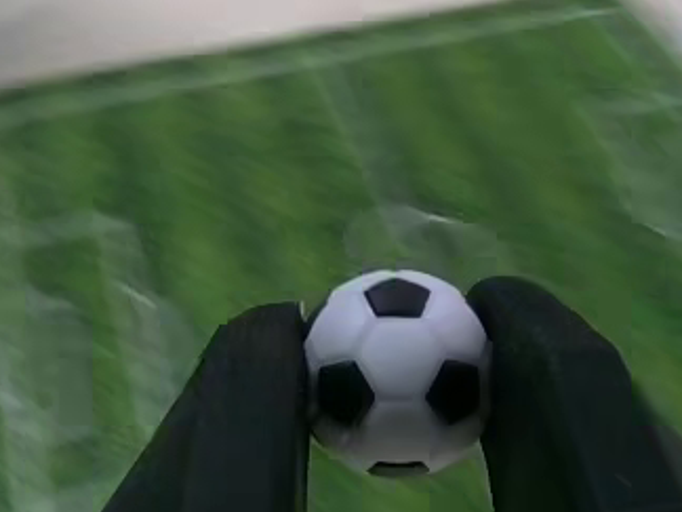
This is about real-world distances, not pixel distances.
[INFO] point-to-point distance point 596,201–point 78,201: 15.0cm
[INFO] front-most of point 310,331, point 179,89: point 310,331
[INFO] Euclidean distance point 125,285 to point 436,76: 12.7cm
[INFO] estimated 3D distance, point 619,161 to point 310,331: 19.4cm
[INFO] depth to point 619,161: 25.7cm
